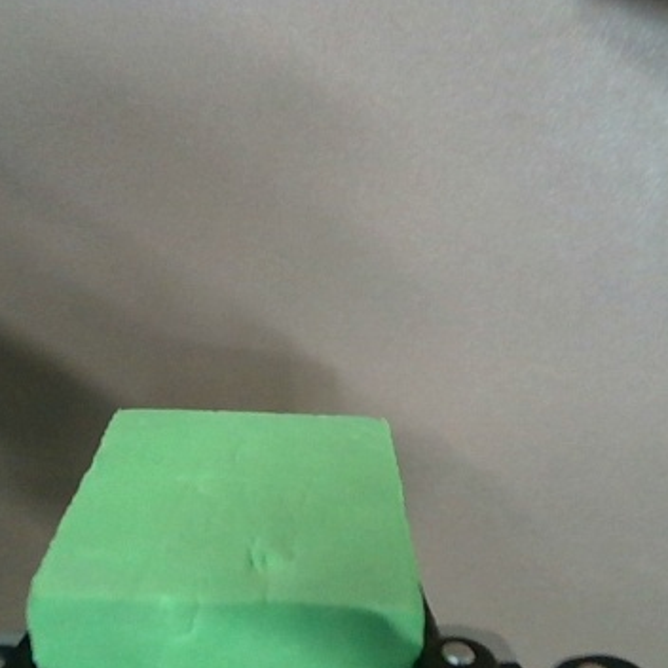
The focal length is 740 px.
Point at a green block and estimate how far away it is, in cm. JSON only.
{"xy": [226, 606], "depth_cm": 10.6}
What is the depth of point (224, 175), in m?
0.187
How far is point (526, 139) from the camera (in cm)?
17.6
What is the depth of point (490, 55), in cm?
17.2
